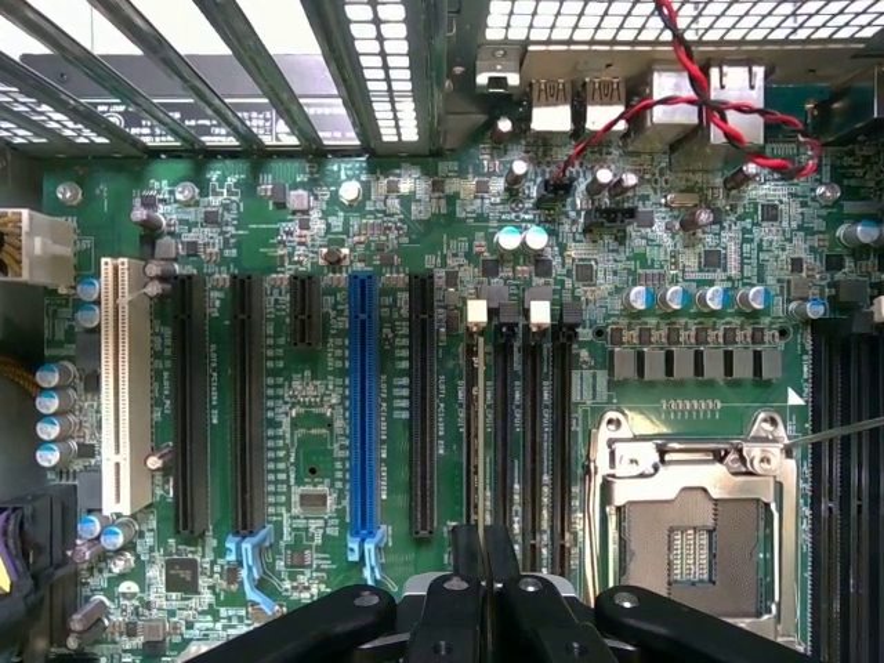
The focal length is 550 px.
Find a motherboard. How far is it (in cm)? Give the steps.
Pixel: (339, 359)
Edges: (70, 402), (809, 389)
Size in the image = √((809 - 70)² + (402 - 389)²) = 739 px
Real size ≈ 26.4 cm
Depth = focal length × real size / size in the image = 550 × 26.4 / 739 = 19.6 cm
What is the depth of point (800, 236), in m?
0.194
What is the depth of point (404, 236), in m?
0.194
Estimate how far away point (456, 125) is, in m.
0.193
